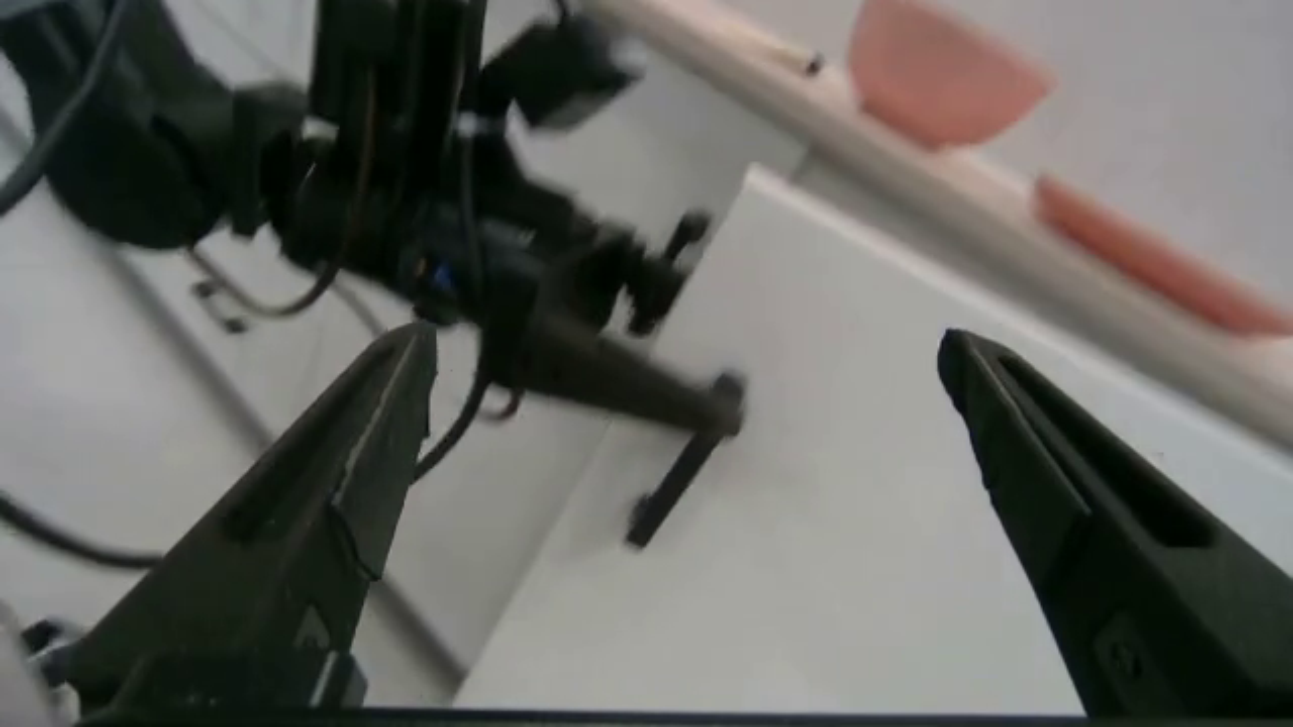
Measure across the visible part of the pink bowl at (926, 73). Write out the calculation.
Actual span ~ 12.2 cm
Edge pixels: (856, 35), (1013, 122)
Apparent span = sqrt((1013 - 856)**2 + (122 - 35)**2) = 179 px
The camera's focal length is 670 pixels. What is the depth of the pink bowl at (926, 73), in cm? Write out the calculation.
Distance = focal length * actual span / apparent span = 670 * 12.2 / 179 = 45.7 cm
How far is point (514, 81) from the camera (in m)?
0.234
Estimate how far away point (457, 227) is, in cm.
24.6
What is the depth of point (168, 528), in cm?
80.4
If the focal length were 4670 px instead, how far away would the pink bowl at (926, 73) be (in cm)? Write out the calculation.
Distance = focal length * actual span / apparent span = 4670 * 12.2 / 179 = 318.3 cm
